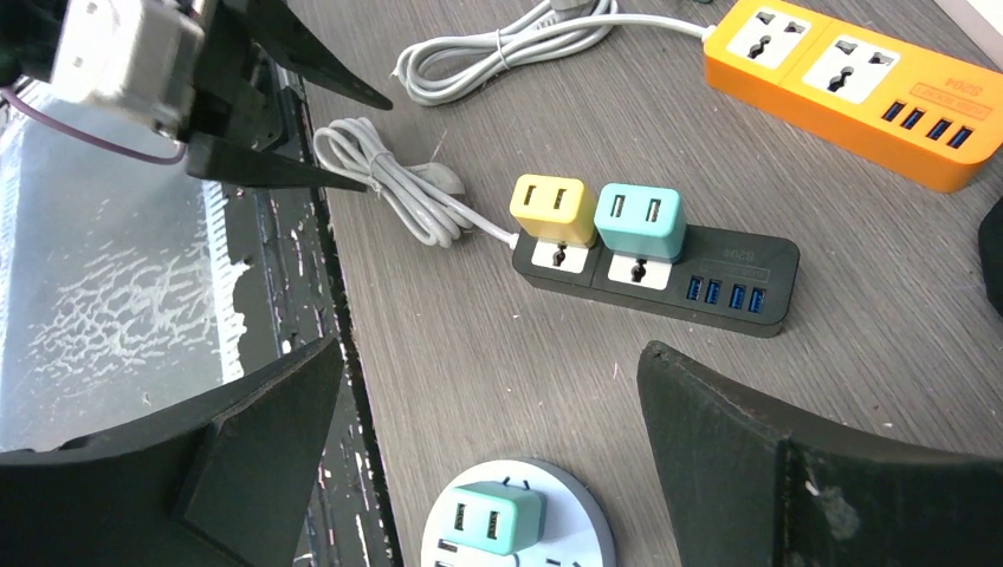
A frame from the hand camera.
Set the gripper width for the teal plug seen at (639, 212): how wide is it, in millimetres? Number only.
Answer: 45
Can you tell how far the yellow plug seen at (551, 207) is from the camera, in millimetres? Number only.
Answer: 275
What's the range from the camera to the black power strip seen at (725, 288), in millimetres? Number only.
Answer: 270
